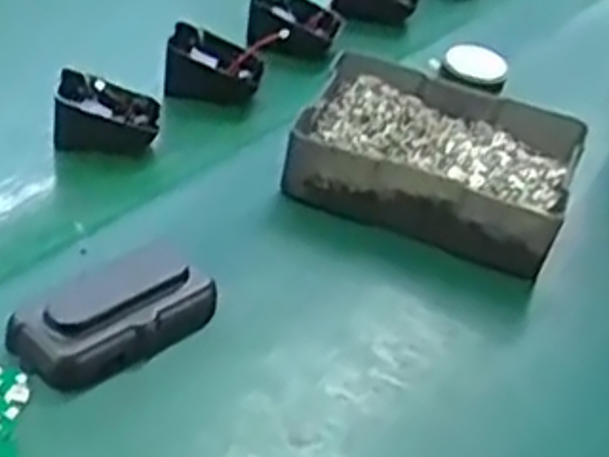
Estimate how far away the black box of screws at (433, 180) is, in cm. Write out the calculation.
Edges: (296, 120), (566, 209)
Real span ≈ 17.3 cm
Span in the image = sqrt((566 - 296)^2 + (209 - 120)^2) = 284 px
Focal length ≈ 1080 px
Depth = focal length * real span / span in the image = 1080 * 17.3 / 284 = 65.8 cm
